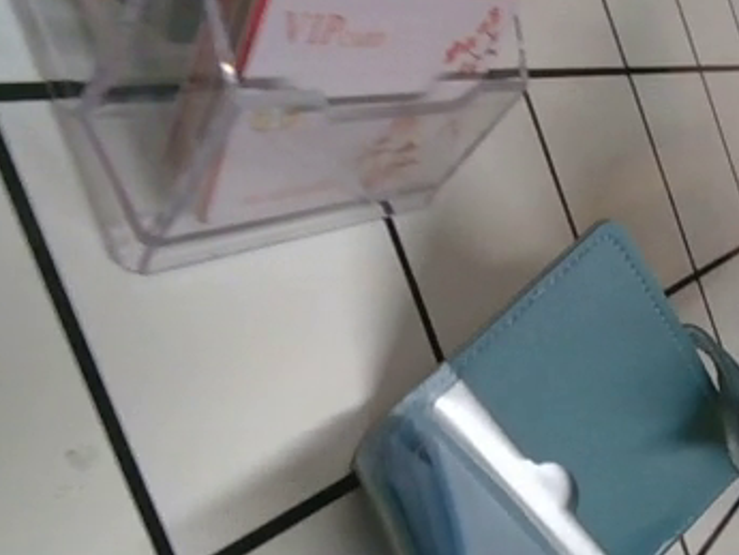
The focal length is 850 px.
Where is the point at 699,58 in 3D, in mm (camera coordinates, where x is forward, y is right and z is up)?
(470, 185, 122)

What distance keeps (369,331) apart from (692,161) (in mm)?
269

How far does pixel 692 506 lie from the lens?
0.247m

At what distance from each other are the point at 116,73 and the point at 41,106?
0.018m

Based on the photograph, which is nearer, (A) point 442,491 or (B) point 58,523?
(B) point 58,523

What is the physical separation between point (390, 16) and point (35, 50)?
0.234ft

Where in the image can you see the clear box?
(133, 148)

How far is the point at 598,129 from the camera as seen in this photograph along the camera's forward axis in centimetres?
35.5

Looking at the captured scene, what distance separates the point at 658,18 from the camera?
440mm

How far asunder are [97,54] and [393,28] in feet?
0.204

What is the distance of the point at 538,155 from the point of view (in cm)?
31.2

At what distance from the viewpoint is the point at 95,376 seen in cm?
16.8

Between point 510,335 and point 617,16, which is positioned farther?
point 617,16

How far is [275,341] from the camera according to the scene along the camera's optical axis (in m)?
0.201

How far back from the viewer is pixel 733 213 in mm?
447

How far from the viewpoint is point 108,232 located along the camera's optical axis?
0.592ft

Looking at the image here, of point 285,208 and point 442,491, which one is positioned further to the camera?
point 285,208

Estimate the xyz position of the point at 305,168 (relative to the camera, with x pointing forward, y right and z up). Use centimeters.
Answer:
(19.8, -1.4, 2.4)
